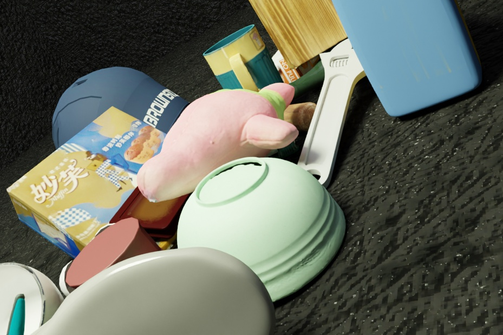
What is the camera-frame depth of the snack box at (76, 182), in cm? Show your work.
Edges: (34, 230), (143, 122)
Actual size across the line of sight ~ 21.4 cm
Size in the image = sqrt((143 - 34)**2 + (230 - 122)**2) = 153 px
Focal length ~ 500 px
Depth = focal length * actual size / size in the image = 500 * 21.4 / 153 = 69.9 cm
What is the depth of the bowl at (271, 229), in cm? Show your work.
Edges: (197, 184), (331, 260)
Actual size across the line of sight ~ 13.2 cm
Size in the image = sqrt((331 - 197)**2 + (260 - 184)**2) = 154 px
Depth = focal length * actual size / size in the image = 500 * 13.2 / 154 = 42.9 cm
